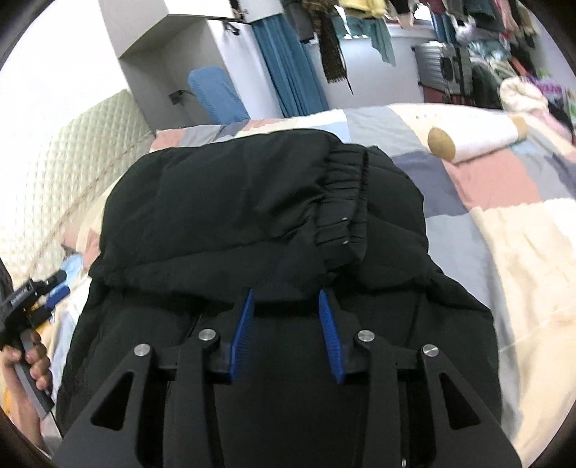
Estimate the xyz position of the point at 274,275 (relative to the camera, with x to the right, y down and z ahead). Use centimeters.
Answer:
(-0.8, 2.9, 16.5)

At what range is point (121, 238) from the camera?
0.21 metres

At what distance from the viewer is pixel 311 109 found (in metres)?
1.84

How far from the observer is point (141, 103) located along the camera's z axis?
0.93m

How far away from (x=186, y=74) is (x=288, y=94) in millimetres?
990

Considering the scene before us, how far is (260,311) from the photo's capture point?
19.8cm

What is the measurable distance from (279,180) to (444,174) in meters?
0.31

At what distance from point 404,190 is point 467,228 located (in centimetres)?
11.8

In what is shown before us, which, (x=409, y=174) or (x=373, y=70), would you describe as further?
(x=373, y=70)

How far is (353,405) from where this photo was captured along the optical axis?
11.7cm

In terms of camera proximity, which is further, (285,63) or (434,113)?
(285,63)

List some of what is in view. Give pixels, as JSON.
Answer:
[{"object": "padded headboard", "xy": [76, 144]}, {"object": "white bolster pillow", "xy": [475, 139]}]

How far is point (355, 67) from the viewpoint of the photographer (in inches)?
59.72

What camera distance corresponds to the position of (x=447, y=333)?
0.13 m

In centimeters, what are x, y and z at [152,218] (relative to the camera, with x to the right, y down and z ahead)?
(-13.6, -1.9, 19.8)

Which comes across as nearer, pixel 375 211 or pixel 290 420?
pixel 290 420

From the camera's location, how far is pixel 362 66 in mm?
1496

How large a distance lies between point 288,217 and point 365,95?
2.19 metres
